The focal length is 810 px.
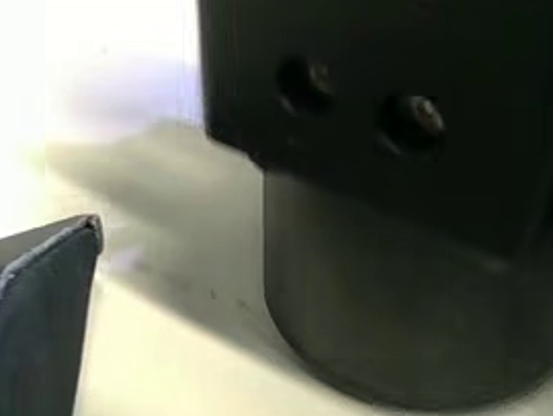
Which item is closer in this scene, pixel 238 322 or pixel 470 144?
pixel 470 144

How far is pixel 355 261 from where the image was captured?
87 mm

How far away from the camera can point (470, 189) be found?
2.86 inches

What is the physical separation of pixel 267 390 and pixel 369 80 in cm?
4.6

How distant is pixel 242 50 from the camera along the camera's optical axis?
0.08 m

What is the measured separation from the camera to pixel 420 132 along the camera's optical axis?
7.4cm

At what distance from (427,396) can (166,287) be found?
0.04 metres

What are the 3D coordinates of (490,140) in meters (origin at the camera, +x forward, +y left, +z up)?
(0.069, -0.018, 0.006)

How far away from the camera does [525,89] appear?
0.07 meters

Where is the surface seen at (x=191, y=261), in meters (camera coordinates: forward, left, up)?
(0.116, 0.012, -0.007)

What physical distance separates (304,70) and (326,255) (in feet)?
0.08

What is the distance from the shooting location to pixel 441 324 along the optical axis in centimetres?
8.8

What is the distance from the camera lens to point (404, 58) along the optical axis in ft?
0.22

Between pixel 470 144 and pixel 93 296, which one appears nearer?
pixel 470 144

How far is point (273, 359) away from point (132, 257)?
1.05 inches

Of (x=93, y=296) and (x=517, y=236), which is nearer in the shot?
(x=517, y=236)

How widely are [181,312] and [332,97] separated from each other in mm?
46

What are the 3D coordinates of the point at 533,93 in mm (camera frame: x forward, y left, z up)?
(66, -21, 9)

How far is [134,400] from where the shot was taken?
0.10 metres

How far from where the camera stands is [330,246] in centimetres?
8.8

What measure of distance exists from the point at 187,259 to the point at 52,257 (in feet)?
0.12
